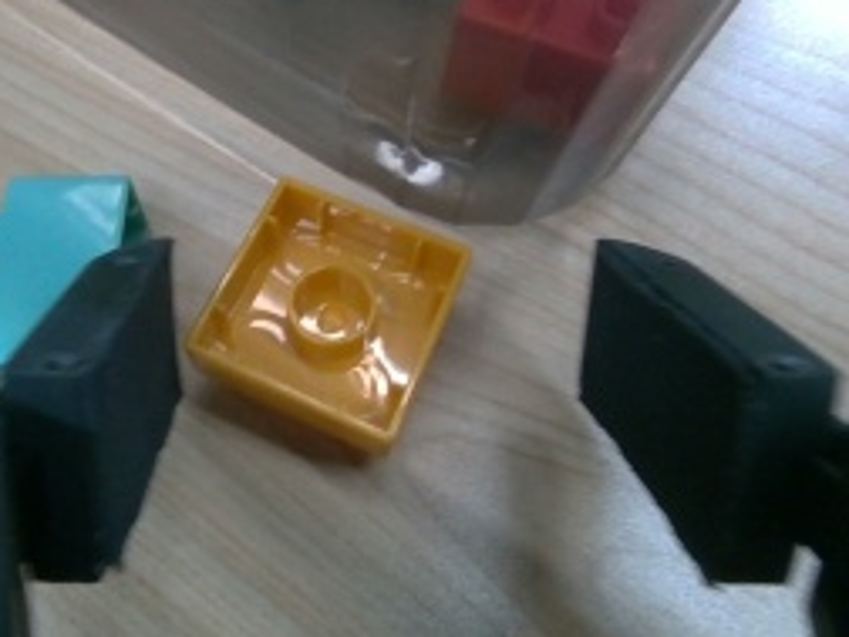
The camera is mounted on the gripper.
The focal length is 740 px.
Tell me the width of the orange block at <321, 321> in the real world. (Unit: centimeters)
3 centimeters.

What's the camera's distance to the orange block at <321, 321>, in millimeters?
107 millimeters.

